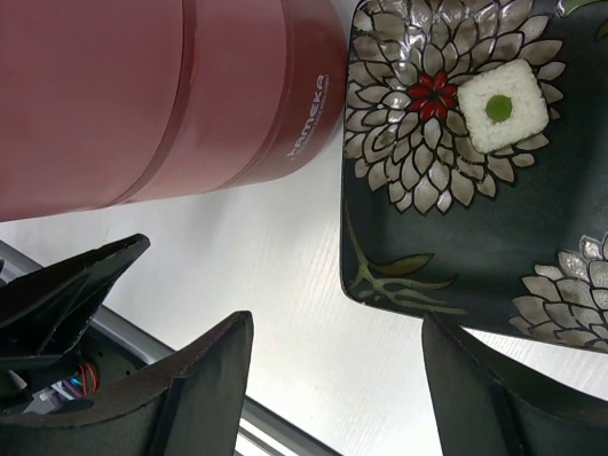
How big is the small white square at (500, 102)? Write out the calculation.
Real size ≈ 4.0 cm
Opposite edges: (488, 71), (516, 142)
Apparent size = sqrt((516 - 488)^2 + (142 - 71)^2) = 76 px
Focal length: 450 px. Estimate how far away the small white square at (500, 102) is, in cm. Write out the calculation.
Distance from the camera = focal length * real size / apparent size = 450 * 4.0 / 76 = 23.7 cm
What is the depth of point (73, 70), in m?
0.124
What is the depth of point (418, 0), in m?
0.247
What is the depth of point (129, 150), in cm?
15.6
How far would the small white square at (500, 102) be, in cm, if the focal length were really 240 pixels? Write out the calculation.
Distance from the camera = focal length * real size / apparent size = 240 * 4.0 / 76 = 12.6 cm
